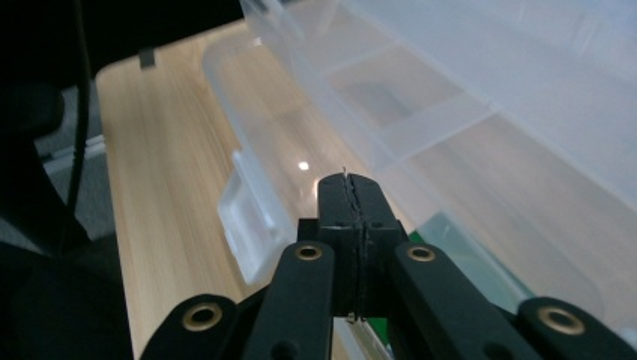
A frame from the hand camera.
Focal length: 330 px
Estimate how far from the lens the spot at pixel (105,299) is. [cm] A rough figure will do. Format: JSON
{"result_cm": 28}
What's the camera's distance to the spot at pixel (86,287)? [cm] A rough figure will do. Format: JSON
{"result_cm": 28}
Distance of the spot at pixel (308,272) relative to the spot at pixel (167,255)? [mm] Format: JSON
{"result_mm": 247}
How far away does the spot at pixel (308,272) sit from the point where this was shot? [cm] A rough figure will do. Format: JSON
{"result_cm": 7}
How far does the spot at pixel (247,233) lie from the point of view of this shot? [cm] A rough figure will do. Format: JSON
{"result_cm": 21}
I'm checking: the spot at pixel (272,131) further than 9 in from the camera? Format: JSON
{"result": true}
